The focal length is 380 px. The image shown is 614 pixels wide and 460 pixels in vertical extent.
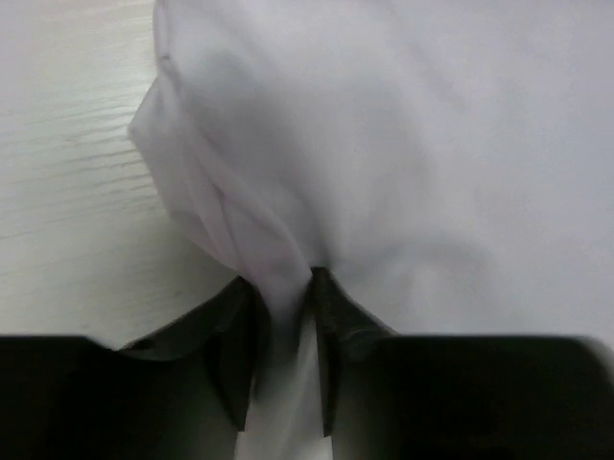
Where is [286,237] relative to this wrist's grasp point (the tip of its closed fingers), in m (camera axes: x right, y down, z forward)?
(0.001, -0.016, -0.021)

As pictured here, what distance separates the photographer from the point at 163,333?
8.6cm

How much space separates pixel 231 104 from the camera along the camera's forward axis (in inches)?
4.72

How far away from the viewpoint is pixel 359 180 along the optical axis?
0.14m

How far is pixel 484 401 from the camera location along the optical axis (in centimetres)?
3.6

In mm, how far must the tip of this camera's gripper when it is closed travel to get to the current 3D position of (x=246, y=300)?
34

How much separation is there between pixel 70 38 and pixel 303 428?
156mm

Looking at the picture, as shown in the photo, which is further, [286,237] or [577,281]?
[577,281]

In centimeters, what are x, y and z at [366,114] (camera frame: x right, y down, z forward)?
(2.3, -4.2, 13.3)

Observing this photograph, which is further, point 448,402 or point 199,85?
point 199,85

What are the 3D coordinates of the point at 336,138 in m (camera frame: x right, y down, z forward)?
(0.013, -0.033, 0.131)

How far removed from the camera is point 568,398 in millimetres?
31

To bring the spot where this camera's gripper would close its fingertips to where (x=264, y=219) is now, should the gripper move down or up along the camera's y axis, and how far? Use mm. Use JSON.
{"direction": "up", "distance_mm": 21}

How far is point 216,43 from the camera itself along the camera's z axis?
0.387 feet

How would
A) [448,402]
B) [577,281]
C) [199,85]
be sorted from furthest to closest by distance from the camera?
[577,281], [199,85], [448,402]

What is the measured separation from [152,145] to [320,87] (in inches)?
2.35

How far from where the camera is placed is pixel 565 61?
15.2 cm

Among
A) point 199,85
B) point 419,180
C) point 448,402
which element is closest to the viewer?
point 448,402

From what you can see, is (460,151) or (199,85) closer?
(199,85)

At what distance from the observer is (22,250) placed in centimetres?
13.2

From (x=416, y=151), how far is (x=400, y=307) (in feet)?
0.20

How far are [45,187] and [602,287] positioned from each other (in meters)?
0.24

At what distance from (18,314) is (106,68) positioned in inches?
3.71

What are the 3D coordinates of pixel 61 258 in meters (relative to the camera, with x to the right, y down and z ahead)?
(-0.086, 0.009, 0.135)

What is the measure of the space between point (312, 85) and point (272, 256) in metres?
0.06

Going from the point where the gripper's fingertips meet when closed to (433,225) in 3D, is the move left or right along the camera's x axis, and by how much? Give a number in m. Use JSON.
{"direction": "right", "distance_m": 0.057}

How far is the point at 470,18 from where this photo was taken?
0.459 feet
